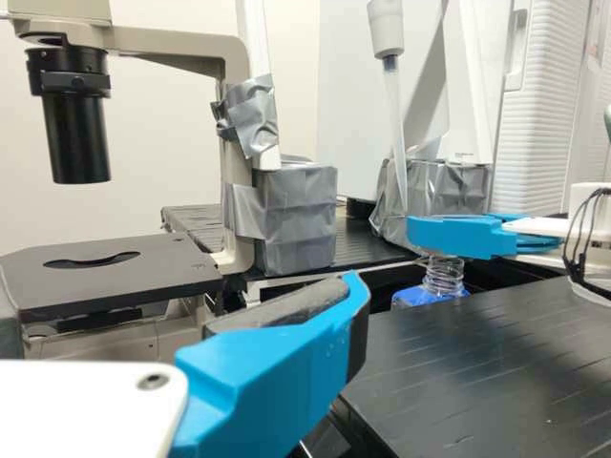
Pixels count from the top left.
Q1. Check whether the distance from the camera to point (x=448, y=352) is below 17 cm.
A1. No.

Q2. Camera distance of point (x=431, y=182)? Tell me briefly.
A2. The range from the camera to point (x=431, y=182) is 48.7 cm.

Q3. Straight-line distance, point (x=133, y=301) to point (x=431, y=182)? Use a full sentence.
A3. Measured in 3D, the distance from point (x=133, y=301) to point (x=431, y=182) is 34.1 cm.

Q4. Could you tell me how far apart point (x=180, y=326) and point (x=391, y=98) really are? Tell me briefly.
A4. The distance of point (x=180, y=326) from point (x=391, y=98) is about 31.8 cm.

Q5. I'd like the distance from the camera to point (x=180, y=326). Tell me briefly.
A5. The scene depth at point (x=180, y=326) is 39.0 cm.

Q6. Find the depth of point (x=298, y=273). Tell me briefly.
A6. Looking through the camera, point (x=298, y=273) is about 44.1 cm away.

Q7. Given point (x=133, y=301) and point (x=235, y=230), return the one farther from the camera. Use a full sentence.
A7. Depth comparison of point (x=133, y=301) and point (x=235, y=230): the farther is point (x=235, y=230).

